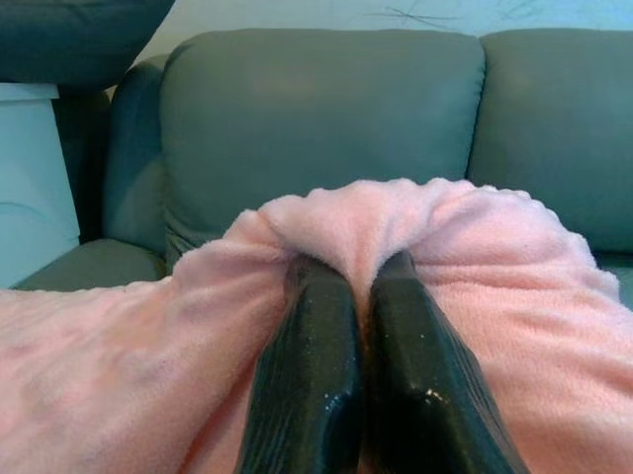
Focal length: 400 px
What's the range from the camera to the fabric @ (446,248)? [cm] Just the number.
11.0
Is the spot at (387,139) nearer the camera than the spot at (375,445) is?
No
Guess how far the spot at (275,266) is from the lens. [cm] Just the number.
10.6
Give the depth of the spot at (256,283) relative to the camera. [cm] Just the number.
10.6
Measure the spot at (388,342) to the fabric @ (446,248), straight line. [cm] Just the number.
5.4
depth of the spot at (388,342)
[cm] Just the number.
6.3
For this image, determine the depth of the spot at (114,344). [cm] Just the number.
12.6
